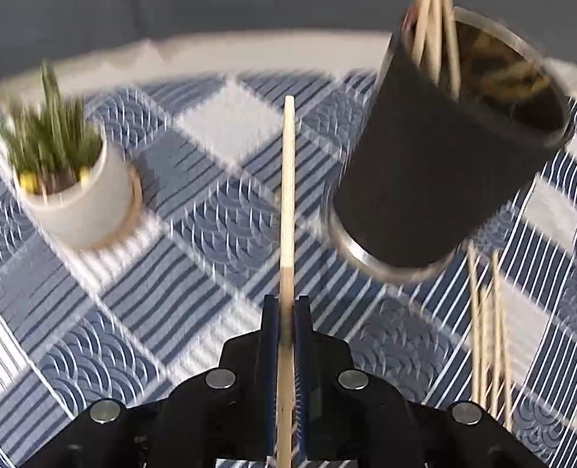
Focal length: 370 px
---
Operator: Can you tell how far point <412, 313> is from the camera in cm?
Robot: Point <412, 313> appears at a camera distance of 26.2 centimeters.
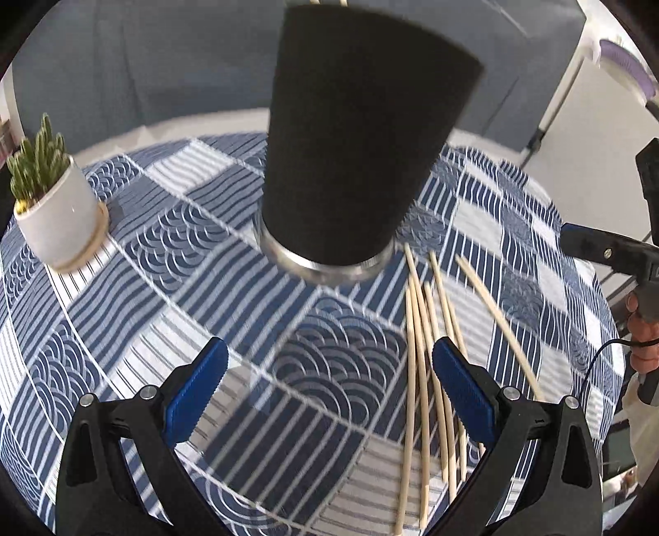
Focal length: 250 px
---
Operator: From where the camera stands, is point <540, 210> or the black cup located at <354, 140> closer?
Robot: Point <540, 210> and the black cup located at <354, 140> differ in depth, and the closer of them is the black cup located at <354, 140>.
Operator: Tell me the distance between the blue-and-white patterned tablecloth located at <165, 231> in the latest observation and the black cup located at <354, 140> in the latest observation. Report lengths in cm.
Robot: The distance of the blue-and-white patterned tablecloth located at <165, 231> in the latest observation from the black cup located at <354, 140> in the latest observation is about 16.5 centimeters.
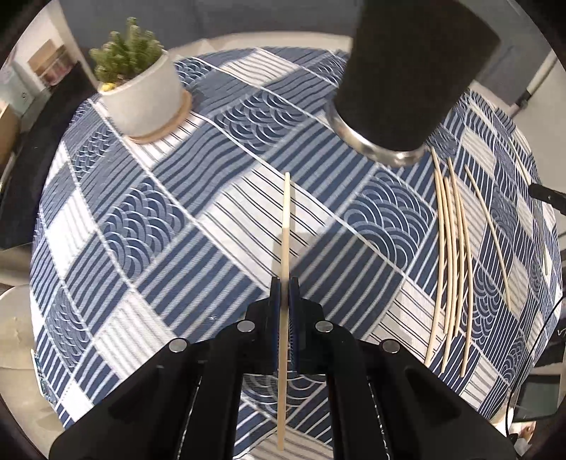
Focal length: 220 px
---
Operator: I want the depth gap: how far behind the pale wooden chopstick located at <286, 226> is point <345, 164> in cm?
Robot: Relative to the pale wooden chopstick located at <286, 226>, point <345, 164> is further back by 2.6 centimeters.
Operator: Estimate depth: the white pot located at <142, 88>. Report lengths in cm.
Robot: From where the picture was taken, the white pot located at <142, 88> is about 12.0 centimeters away.
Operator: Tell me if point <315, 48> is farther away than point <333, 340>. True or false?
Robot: True.
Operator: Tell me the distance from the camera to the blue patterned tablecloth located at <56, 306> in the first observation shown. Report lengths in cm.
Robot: Measured from the camera, the blue patterned tablecloth located at <56, 306> in the first observation shown is 23.1 centimeters away.
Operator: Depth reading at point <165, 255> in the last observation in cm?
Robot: The picture puts point <165, 255> in the last observation at a depth of 14.8 centimeters.
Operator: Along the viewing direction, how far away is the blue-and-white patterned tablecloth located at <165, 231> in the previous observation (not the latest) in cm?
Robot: The blue-and-white patterned tablecloth located at <165, 231> in the previous observation (not the latest) is at a depth of 17.6 centimeters.
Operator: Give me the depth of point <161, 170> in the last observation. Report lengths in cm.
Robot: Relative to the camera, point <161, 170> in the last observation sits at a depth of 16.9 centimeters.
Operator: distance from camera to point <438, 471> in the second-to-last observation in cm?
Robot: Along the camera's viewing axis, point <438, 471> in the second-to-last observation is 11.7 centimeters out.
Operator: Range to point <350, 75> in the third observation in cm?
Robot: From the look of it, point <350, 75> in the third observation is 14.1 centimeters from the camera.
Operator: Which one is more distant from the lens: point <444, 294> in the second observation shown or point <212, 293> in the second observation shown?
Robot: Between point <444, 294> in the second observation shown and point <212, 293> in the second observation shown, the one lying at greater depth is point <444, 294> in the second observation shown.
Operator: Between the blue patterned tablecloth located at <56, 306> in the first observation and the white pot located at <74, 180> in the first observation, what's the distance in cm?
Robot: The distance from the blue patterned tablecloth located at <56, 306> in the first observation to the white pot located at <74, 180> in the first observation is 10.2 centimeters.
